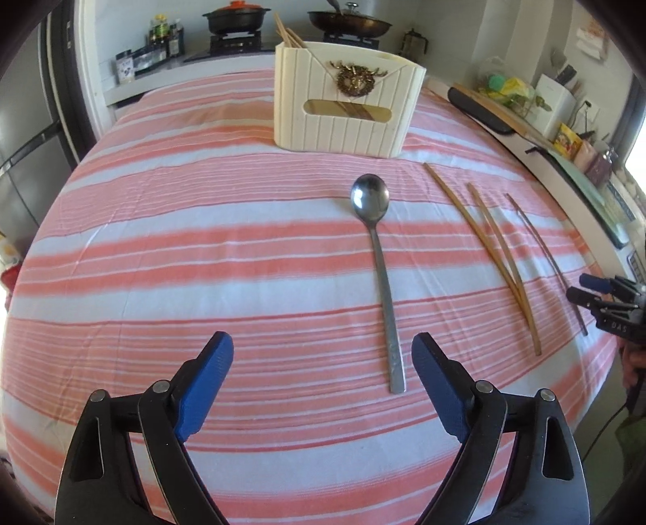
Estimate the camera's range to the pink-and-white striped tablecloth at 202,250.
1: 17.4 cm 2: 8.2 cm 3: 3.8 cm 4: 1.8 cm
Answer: 1
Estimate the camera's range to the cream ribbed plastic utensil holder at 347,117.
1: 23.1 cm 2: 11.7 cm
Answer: 1
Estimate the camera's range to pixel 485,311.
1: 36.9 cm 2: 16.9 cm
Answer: 2
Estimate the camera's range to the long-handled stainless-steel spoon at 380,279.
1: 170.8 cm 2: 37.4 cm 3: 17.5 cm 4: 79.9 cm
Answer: 3
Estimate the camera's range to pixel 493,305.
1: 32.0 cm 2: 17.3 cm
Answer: 2
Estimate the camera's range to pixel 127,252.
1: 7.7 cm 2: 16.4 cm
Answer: 2
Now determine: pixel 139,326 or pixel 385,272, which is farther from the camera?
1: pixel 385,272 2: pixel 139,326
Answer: 1
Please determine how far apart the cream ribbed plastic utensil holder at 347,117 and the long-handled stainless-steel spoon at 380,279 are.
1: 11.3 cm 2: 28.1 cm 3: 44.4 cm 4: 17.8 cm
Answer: 4
